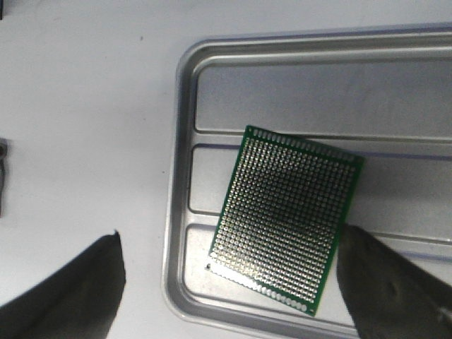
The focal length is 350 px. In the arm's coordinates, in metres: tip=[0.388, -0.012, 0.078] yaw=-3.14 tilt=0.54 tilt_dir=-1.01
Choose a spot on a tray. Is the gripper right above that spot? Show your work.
Tray: pixel (369, 94)
Where the gripper would land: (271, 233)
Gap right in the image ≈ 0.050 m
Gap up in the image ≈ 0.067 m
Image right, in the arm's axes = (cos(yaw), sin(yaw)) = (cos(-3.14), sin(-3.14)) = (-1.000, -0.002)
Image up, in the arm's axes = (-sin(yaw), cos(yaw)) = (0.002, -1.000)
Move = gap right * image right + gap up * image up = 0.050 * (-1.000, -0.002) + 0.067 * (0.002, -1.000) = (-0.050, -0.067) m
New position = tip + move = (0.388, -0.012) + (-0.050, -0.067) = (0.338, -0.079) m
Length of the move = sqrt((-0.050)^2 + (-0.067)^2) = 0.084 m
Lined up (within 0.02 m)? 0.084 >= 0.02, so no
